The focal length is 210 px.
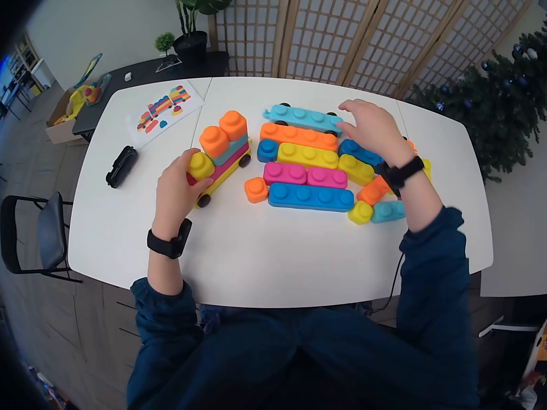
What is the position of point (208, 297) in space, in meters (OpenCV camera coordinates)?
(-0.136, 0.189, 0.389)

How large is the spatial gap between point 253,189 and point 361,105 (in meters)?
0.25

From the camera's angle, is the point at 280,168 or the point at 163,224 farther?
the point at 280,168

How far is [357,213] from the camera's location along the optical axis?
16.26 inches

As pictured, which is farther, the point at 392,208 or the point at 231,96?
the point at 231,96

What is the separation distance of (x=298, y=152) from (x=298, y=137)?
36mm

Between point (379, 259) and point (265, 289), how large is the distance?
0.26m

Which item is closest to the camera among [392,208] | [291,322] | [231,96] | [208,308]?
[291,322]

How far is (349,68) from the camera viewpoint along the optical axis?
997 mm

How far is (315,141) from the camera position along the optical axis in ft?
1.46

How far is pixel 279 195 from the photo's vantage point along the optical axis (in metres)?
0.41

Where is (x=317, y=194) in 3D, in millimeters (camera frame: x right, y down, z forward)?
(86, -20, 412)

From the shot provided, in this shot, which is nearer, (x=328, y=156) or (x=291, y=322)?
(x=291, y=322)

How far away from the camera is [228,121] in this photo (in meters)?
0.33

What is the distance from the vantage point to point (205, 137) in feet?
1.07

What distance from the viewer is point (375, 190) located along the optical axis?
16.58 inches

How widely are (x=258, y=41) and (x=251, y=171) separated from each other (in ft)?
2.88

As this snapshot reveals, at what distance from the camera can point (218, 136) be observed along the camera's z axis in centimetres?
33.1

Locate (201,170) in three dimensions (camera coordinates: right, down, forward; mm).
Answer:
(-127, -59, 352)

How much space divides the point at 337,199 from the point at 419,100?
1058 mm

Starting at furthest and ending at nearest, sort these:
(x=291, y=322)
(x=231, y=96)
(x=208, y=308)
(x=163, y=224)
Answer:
(x=231, y=96)
(x=208, y=308)
(x=291, y=322)
(x=163, y=224)

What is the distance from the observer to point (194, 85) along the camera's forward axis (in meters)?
0.51

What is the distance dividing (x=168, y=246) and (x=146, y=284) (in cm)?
9.5
